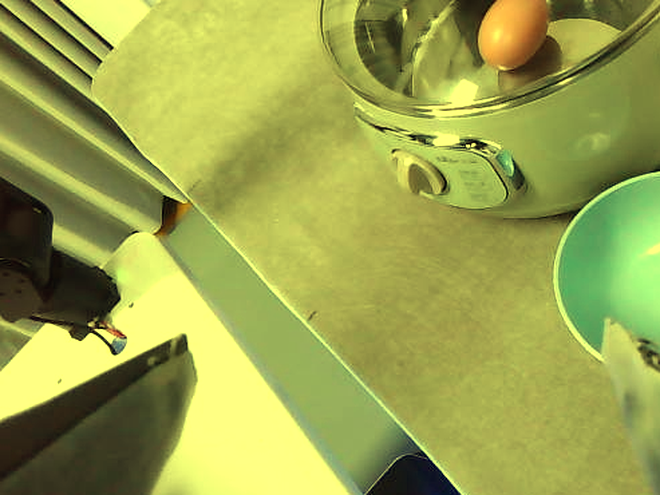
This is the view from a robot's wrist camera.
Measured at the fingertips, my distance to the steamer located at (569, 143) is 22.6 centimetres.
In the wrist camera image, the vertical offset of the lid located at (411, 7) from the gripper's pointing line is 6.7 centimetres up.
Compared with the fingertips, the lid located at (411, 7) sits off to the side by 0.5 centimetres right.
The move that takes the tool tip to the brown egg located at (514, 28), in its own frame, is 7.1 centimetres right, 5.4 centimetres up and 30.2 centimetres forward.
